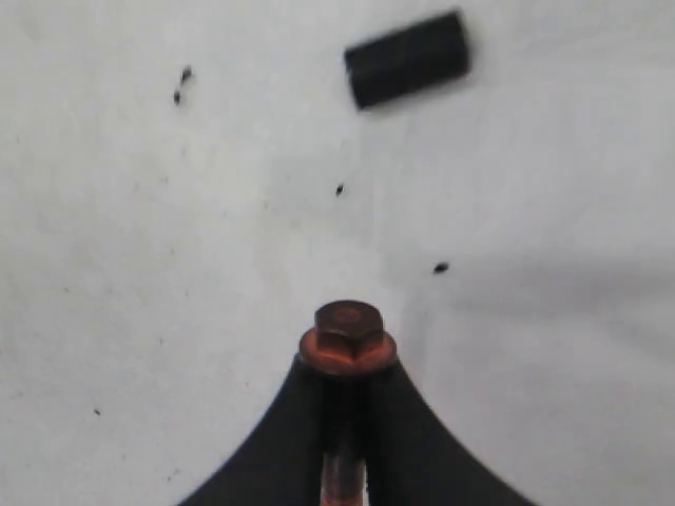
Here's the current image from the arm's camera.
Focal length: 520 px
### Tell me if the copper-coloured bolt at [348, 339] is beyond 9 inches from the camera.
No.

### I want to know how far pixel [186, 270] is from the camera. Give it in inches. A rough figure will do. Number only.
6

### Estimate the distance that separates pixel [222, 444] and pixel [478, 355]. Give it in inches. A rough figure will do. Number only.
4

### Can you tell how far pixel [13, 387] is from the camera? Give it in inches. A rough figure will do. Number only.
7

